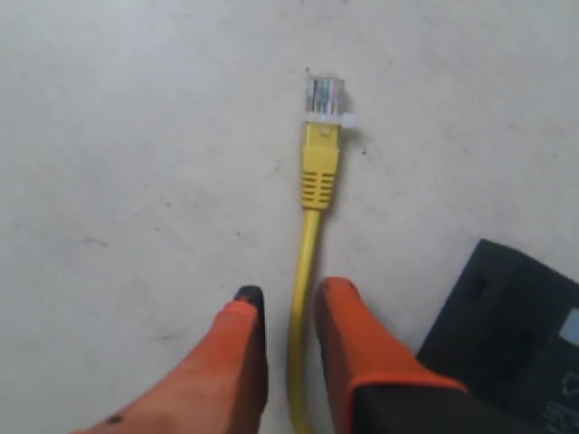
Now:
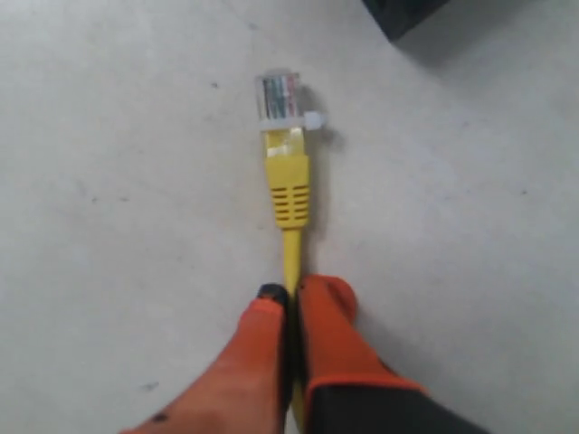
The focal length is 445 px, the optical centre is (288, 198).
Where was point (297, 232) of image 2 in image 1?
moved
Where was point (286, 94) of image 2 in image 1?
moved
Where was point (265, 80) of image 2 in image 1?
moved
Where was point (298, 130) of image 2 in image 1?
moved
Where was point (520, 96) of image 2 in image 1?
out of view
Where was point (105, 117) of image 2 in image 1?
out of view
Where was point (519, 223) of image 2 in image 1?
out of view
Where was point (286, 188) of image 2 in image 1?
moved
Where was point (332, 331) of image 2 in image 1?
on the gripper
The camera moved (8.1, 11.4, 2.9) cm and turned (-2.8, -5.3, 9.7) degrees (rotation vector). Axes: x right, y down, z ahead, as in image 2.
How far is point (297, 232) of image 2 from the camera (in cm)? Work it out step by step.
In image 1: it moved, so can't triangulate
Depth ≈ 11.7 cm
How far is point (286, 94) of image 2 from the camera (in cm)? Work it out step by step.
In image 1: it moved, so can't triangulate
Depth ≈ 11.0 cm
